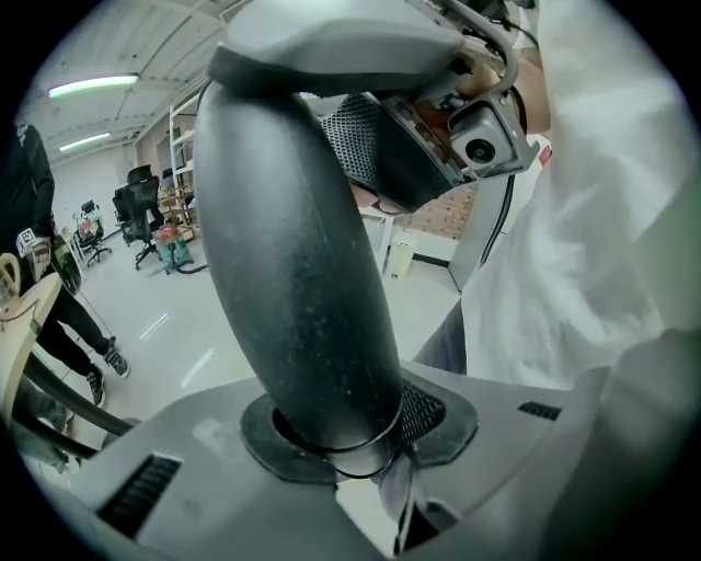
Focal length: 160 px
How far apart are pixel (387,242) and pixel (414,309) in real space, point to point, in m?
0.57
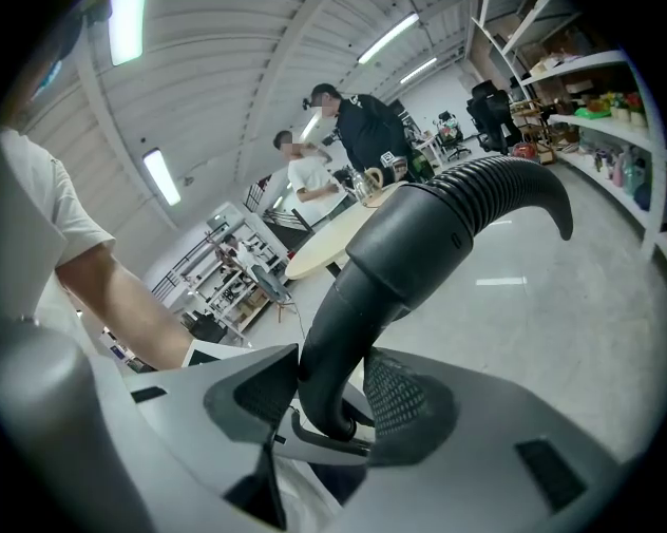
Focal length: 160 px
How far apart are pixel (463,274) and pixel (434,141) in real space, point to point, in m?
4.42
